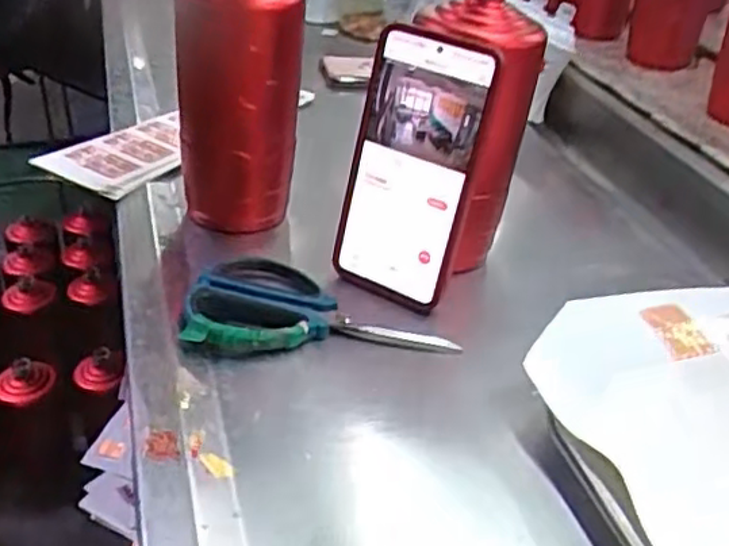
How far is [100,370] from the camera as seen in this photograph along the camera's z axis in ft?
3.410

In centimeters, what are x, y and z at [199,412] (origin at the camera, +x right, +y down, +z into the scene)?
(-8.6, 7.3, 40.7)

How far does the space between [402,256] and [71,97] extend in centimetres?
125.8

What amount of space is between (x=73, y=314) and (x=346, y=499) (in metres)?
0.951

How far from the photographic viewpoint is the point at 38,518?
105.0cm

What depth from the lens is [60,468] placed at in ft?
3.593

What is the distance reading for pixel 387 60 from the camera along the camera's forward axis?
1.597 ft

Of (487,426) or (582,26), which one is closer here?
(487,426)

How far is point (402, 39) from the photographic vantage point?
0.478 m

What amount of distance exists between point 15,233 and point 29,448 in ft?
1.282

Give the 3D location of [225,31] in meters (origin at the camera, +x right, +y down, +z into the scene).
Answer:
(-0.098, -0.169, 0.545)

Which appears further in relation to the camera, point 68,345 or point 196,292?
point 68,345

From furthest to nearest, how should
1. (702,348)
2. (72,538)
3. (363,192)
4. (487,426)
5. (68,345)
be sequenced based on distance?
(68,345) > (72,538) > (363,192) > (702,348) > (487,426)

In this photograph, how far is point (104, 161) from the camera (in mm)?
618

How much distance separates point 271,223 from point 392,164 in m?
0.127

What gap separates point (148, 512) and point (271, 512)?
5.6 centimetres

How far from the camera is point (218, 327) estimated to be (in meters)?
0.456

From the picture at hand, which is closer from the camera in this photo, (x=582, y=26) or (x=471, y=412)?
(x=471, y=412)

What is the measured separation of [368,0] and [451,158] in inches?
25.12

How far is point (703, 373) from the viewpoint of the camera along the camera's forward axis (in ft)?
1.455

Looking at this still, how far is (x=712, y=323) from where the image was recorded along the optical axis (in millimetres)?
482

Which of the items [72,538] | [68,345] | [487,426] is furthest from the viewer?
[68,345]

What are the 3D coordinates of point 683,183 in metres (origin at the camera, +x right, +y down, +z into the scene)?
(0.278, -0.078, 0.678)
